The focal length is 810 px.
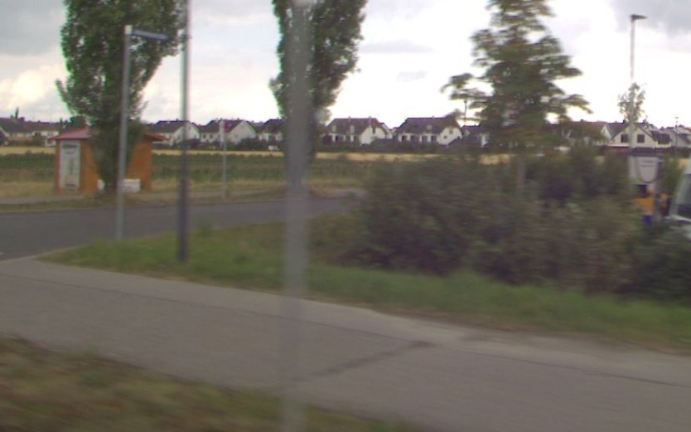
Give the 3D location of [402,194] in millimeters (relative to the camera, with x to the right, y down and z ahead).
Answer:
(844, -297, 12046)

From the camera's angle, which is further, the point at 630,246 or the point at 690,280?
the point at 630,246

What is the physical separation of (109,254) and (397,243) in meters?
4.10

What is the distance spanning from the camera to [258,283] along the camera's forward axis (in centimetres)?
1019

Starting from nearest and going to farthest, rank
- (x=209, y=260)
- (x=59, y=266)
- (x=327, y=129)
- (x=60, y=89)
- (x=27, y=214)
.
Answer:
1. (x=209, y=260)
2. (x=59, y=266)
3. (x=27, y=214)
4. (x=60, y=89)
5. (x=327, y=129)

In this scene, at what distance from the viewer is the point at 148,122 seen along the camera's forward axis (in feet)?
86.3

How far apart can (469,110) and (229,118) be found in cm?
1558

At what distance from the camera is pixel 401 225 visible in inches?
465

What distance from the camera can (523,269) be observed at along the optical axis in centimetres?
1180

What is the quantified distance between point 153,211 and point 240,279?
516 inches

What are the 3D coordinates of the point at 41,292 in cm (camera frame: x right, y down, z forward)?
(-320, 76, 982)

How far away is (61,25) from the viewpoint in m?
25.6

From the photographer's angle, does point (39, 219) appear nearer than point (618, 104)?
Yes

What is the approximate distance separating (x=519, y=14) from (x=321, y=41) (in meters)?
16.4

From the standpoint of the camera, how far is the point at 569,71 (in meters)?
13.0

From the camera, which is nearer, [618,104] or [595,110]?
[595,110]

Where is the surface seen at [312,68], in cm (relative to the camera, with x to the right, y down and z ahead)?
(-122, -549, 3208)

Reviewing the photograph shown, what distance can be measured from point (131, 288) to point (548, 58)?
7.10m

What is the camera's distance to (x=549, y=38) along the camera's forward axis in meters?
13.6

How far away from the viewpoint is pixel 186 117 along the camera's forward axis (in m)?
11.5

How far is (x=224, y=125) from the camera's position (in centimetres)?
2780

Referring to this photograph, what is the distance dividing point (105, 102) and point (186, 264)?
49.4 feet

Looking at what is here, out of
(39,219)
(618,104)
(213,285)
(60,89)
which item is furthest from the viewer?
(618,104)
